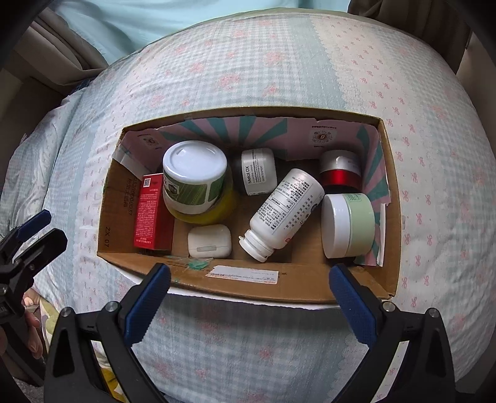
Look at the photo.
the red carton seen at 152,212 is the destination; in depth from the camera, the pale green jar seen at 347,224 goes farther
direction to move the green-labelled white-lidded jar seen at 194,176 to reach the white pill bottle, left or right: right
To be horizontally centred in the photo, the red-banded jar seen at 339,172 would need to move left.
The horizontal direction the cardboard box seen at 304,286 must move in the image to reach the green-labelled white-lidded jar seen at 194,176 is left.
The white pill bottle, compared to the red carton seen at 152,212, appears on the right side in the image.
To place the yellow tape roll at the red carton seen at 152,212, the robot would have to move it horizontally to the left in the image.
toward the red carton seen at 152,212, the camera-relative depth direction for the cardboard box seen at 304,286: farther
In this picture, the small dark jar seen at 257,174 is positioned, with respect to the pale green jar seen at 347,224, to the left.
